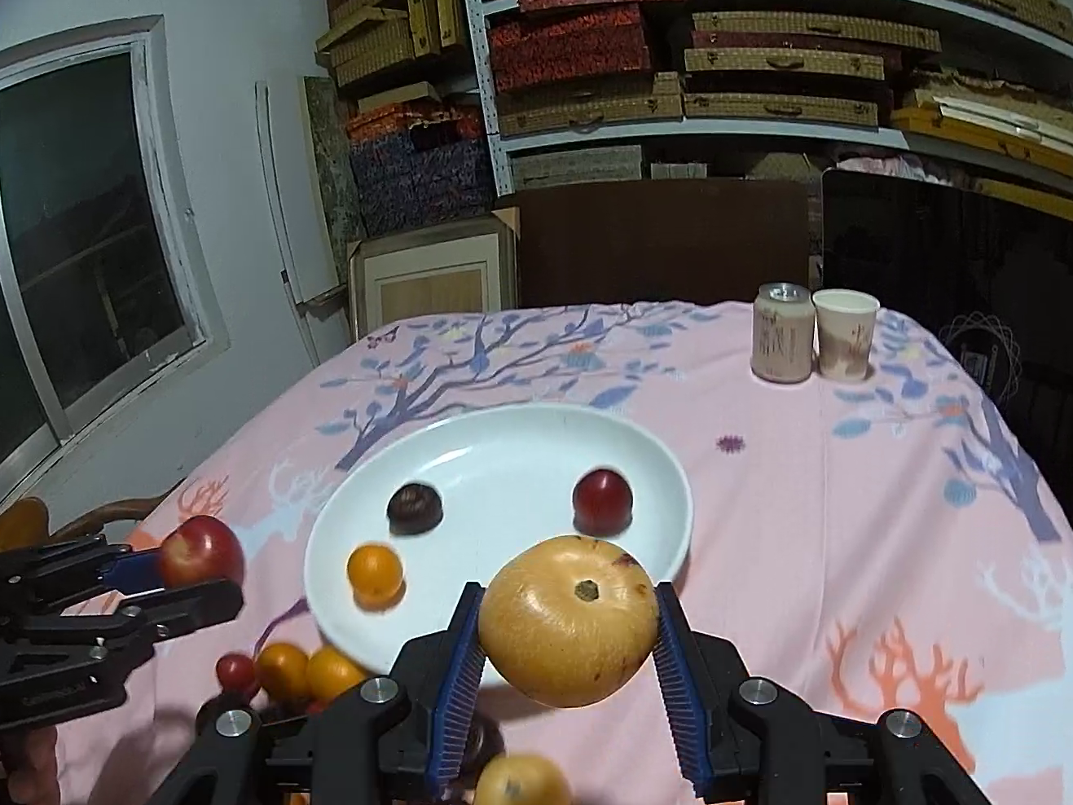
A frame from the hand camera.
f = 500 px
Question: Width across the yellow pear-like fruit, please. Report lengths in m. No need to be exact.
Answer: About 0.04 m.

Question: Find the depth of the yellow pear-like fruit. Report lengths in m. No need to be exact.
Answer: About 0.10 m.

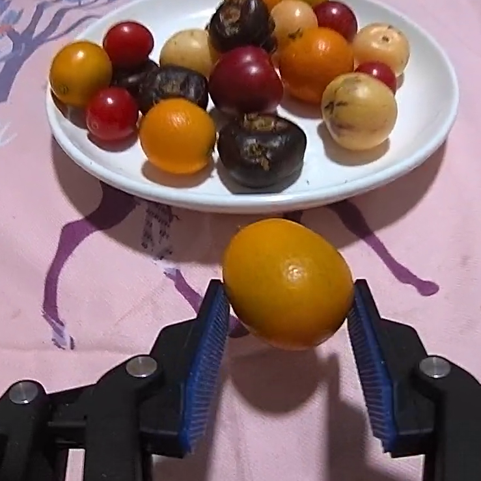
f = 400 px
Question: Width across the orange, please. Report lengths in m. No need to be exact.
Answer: About 0.04 m.

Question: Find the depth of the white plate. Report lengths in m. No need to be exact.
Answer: About 0.20 m.

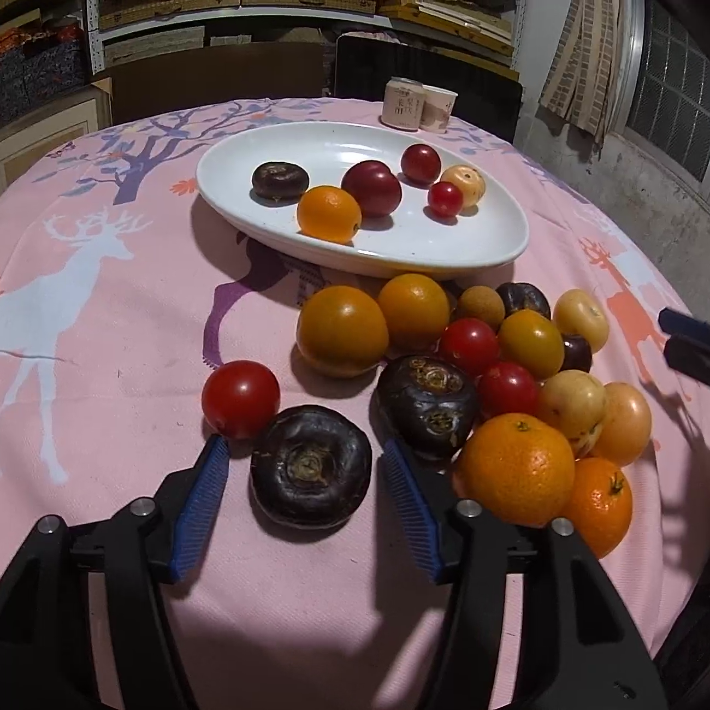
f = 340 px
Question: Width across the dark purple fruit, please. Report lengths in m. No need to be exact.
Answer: About 0.04 m.

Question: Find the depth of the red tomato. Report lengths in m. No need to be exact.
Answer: About 0.11 m.

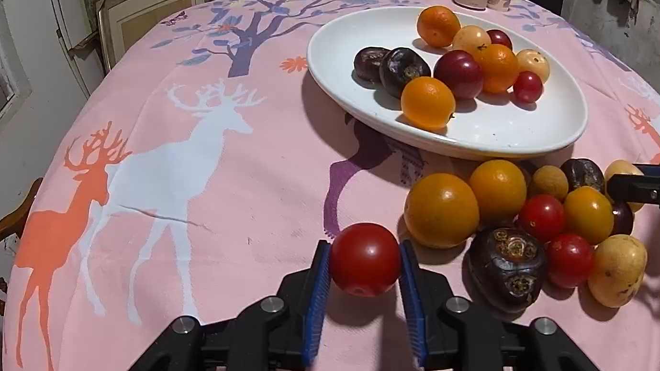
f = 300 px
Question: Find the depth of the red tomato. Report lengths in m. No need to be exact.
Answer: About 0.10 m.

